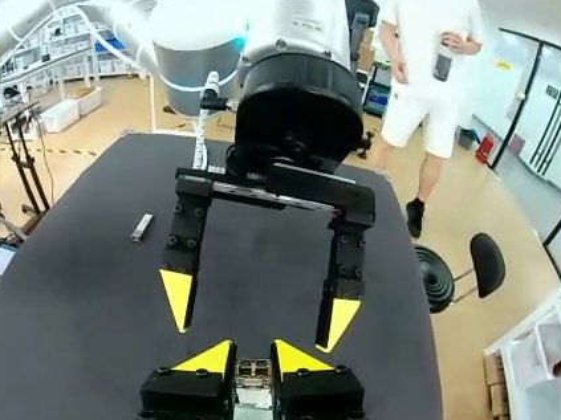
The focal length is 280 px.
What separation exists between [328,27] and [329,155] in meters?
0.118

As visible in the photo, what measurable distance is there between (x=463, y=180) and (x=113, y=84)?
4.791 meters

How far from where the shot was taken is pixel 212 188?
18.0 cm

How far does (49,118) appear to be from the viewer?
208.4cm

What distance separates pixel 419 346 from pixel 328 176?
0.991ft

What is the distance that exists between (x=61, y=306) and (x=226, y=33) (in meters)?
0.385

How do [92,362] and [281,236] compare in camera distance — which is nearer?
[92,362]

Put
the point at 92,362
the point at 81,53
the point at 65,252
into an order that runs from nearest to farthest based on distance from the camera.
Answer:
the point at 92,362 → the point at 65,252 → the point at 81,53

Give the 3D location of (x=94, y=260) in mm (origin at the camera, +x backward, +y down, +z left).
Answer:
(-341, 67, 271)

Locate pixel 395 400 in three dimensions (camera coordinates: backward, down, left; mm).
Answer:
(-259, 225, -145)

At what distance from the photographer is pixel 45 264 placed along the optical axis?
31.2 cm

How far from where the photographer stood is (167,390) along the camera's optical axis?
6.5 cm

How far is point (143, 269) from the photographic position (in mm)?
348

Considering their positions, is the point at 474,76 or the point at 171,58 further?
the point at 474,76

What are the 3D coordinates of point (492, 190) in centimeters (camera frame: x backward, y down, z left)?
(-264.6, -32.4, -253.9)

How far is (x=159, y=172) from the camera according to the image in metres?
0.519

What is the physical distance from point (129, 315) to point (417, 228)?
1.777 m

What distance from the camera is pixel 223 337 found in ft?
0.979

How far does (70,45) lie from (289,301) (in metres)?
5.310

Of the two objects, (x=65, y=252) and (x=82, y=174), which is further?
(x=82, y=174)

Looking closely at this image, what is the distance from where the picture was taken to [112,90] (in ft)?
10.280

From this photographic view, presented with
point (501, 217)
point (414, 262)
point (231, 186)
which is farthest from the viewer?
point (501, 217)

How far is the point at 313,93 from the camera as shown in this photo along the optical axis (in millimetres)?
120
